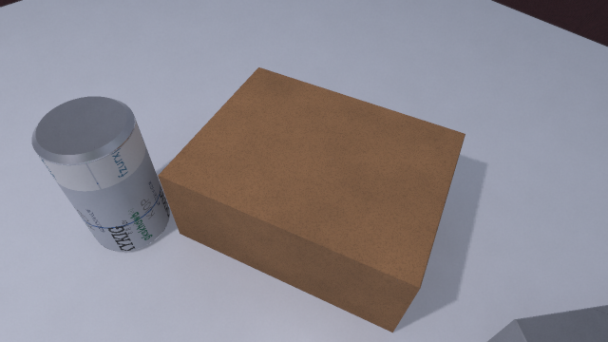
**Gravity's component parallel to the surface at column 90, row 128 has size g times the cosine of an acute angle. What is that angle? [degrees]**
90

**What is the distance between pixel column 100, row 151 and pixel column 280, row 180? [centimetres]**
12.2

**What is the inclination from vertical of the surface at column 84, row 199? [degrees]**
0

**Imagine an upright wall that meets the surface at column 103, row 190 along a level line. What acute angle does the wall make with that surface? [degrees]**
0

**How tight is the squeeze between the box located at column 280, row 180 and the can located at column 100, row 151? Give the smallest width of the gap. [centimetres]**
1.3

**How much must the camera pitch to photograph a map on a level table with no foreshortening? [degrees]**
40

